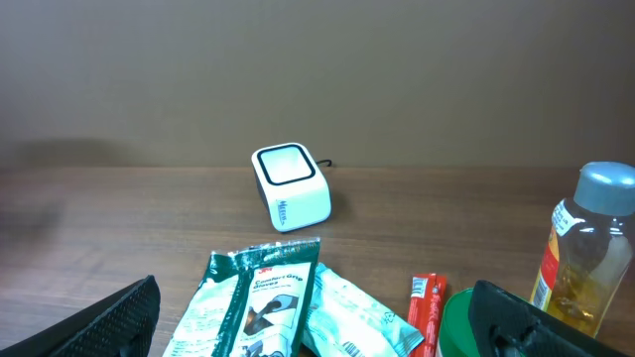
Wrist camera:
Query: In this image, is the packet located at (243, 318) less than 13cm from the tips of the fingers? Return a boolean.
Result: False
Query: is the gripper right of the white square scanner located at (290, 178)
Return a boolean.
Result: True
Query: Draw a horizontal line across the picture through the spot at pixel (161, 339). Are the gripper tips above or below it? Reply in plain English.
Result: The gripper tips appear above the spot at pixel (161, 339) in the picture.
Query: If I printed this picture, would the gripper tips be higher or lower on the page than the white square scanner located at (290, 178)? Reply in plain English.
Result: The gripper tips are lower in the picture.
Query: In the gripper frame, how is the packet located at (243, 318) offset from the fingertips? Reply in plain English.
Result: Using the gripper's own axes, the move from the fingertips to the packet located at (243, 318) is 6.4cm left, 16.2cm down and 13.6cm forward.
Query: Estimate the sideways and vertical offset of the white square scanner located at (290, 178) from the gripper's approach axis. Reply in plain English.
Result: The alignment correction needed for the white square scanner located at (290, 178) in the tool frame is 3.6cm left and 11.8cm down.
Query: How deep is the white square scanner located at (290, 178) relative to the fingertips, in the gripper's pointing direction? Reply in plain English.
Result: Counting only the direction the gripper points, the white square scanner located at (290, 178) is ahead of the jaw tips by 34.1cm.
